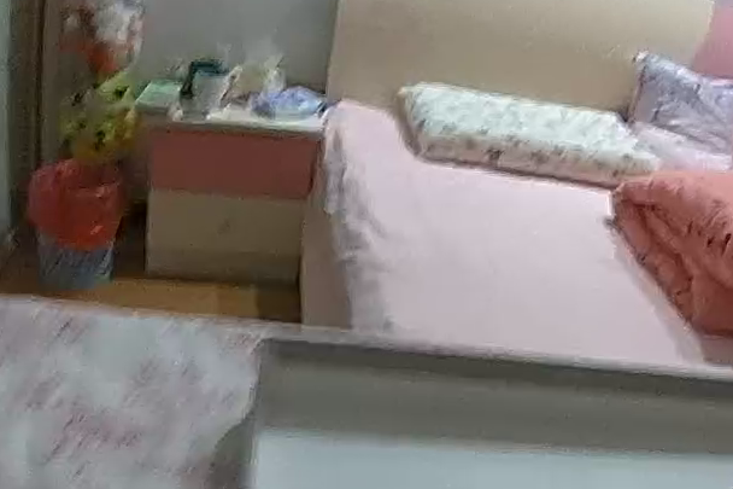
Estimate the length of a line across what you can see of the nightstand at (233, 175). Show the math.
Actual span ≈ 47.4 cm
Opposite edges: (228, 278), (237, 106)
Span in the image = √((237 − 228)² + (278 − 106)²) = 172 px
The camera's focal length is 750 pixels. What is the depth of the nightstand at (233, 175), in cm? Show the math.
Distance from the camera = focal length × actual span / span in the image = 750 × 47.4 / 172 = 206.7 cm
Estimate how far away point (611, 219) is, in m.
1.656
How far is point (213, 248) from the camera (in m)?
2.001
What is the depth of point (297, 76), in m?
2.115
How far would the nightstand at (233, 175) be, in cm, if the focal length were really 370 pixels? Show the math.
Distance from the camera = focal length × actual span / span in the image = 370 × 47.4 / 172 = 102.0 cm
